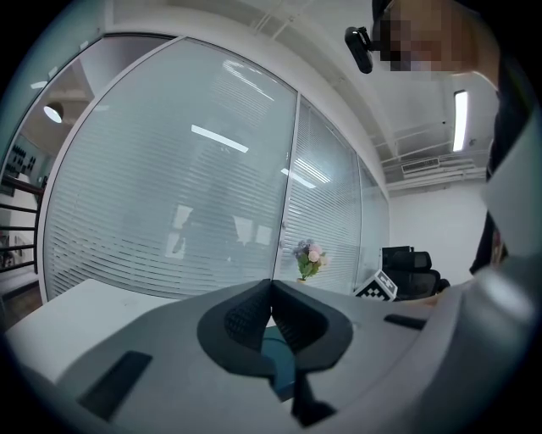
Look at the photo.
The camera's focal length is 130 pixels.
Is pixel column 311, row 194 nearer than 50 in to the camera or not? yes
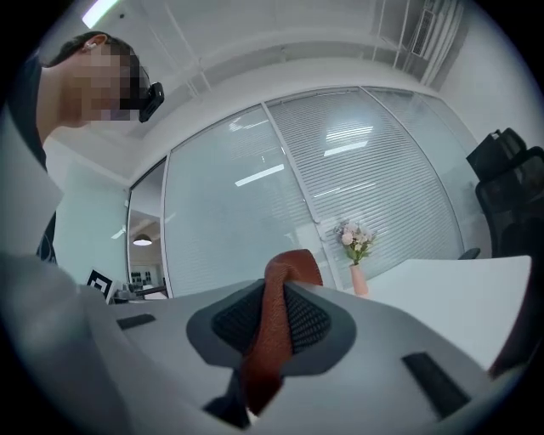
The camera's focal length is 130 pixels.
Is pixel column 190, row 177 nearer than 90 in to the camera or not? yes
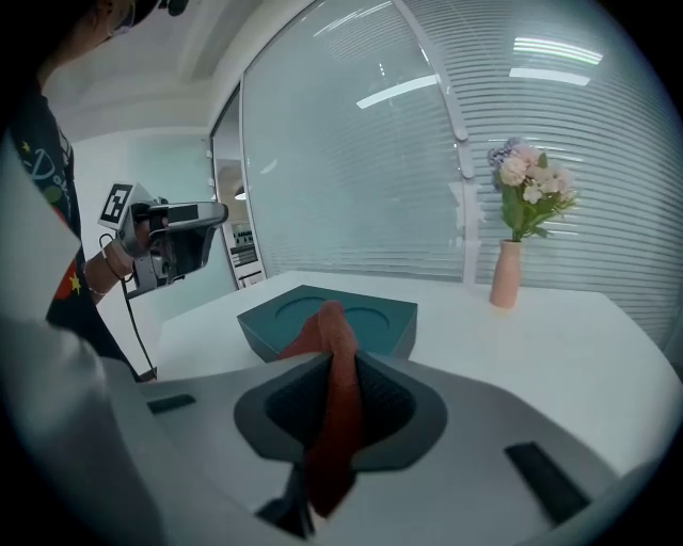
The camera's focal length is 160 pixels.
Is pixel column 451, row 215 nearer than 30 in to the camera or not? yes
